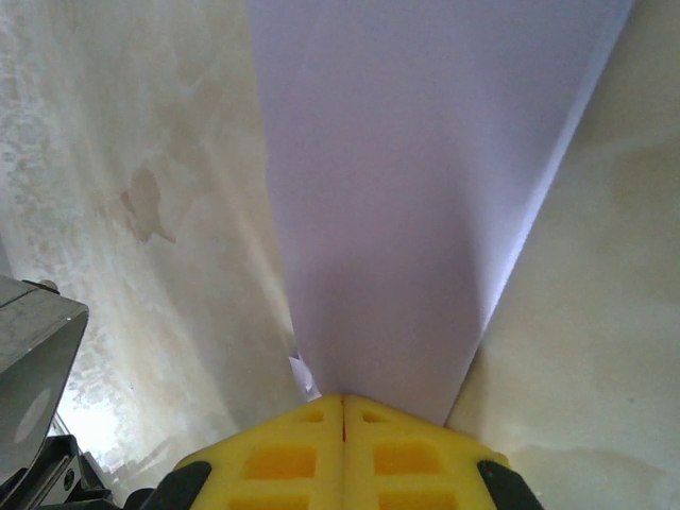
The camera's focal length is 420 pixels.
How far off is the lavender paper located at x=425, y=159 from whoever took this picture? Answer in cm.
7 cm

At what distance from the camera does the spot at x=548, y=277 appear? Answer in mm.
56 mm

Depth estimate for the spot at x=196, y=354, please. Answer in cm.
15 cm

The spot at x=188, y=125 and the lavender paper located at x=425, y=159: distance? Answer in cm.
8 cm

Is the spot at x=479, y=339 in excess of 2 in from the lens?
yes

